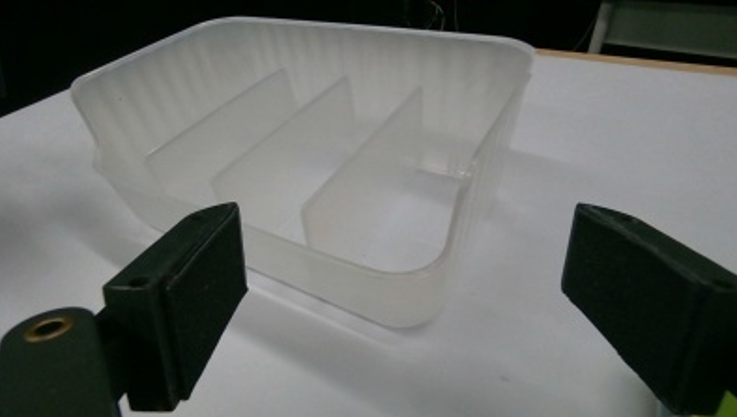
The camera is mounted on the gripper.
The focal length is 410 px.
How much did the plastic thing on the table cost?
Can't tell from the photo.
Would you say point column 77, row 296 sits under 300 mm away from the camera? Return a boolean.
true
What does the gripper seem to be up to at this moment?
It seems to be approaching an empty plastic tray with its jaws open, perhaps to pick it up.
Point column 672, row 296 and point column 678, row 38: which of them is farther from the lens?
point column 678, row 38
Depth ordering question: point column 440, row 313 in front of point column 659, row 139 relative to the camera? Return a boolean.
true
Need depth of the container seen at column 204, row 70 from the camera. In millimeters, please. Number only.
274
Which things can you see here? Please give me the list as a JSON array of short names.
["translucent plastic tray with dividers", "white tabletop", "two dark gripper fingers"]
